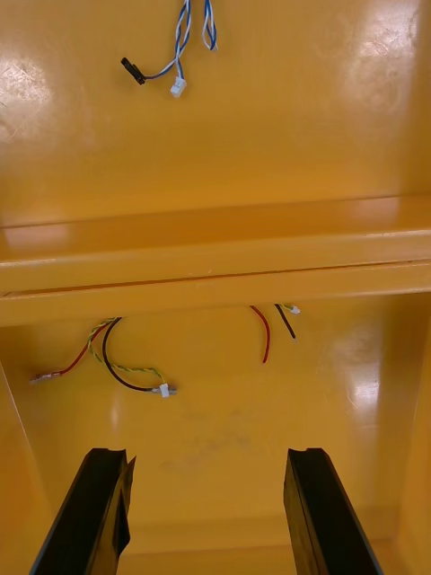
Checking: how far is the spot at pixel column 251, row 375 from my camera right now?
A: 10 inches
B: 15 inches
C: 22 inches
A
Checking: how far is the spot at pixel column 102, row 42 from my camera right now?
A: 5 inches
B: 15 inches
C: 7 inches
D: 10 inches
C
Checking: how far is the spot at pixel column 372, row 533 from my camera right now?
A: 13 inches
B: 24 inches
A
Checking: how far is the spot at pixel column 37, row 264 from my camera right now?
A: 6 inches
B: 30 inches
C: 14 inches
A
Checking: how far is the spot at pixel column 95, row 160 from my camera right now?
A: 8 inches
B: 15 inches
A
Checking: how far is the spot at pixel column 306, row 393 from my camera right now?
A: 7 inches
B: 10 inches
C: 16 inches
B
